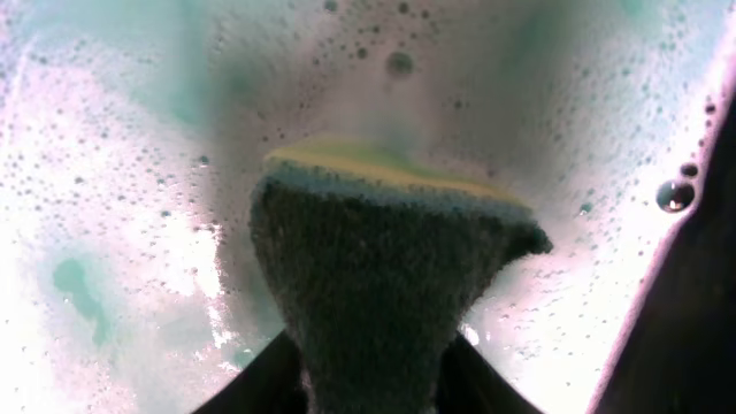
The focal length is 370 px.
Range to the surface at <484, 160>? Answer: Roughly 0.094 m.
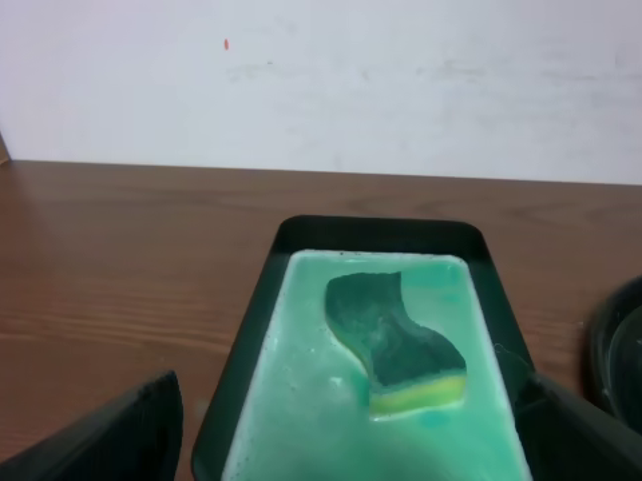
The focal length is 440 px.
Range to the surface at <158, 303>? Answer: Roughly 0.379 m.
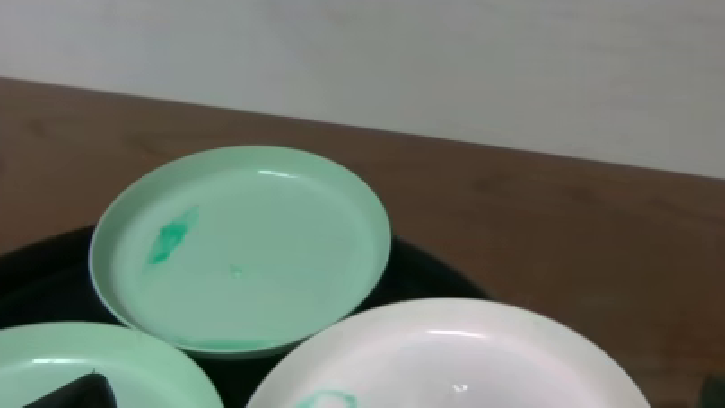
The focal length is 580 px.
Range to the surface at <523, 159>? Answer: Roughly 0.581 m.
